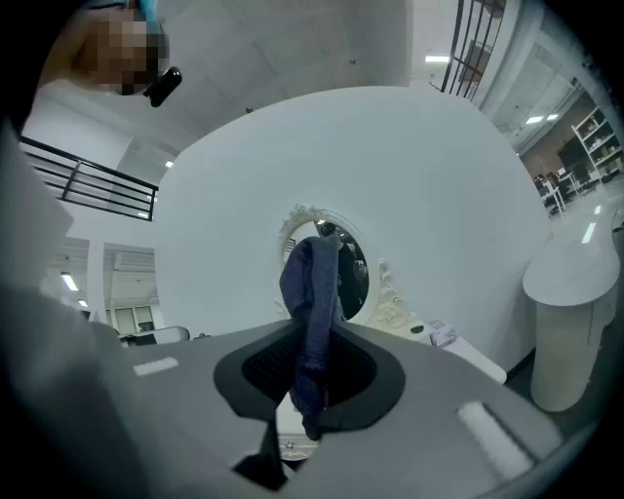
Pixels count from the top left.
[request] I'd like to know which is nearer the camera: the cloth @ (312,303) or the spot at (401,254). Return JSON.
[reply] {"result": "cloth @ (312,303)"}
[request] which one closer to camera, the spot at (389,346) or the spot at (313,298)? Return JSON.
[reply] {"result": "spot at (389,346)"}
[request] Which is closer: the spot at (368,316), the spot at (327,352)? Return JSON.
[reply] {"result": "spot at (327,352)"}
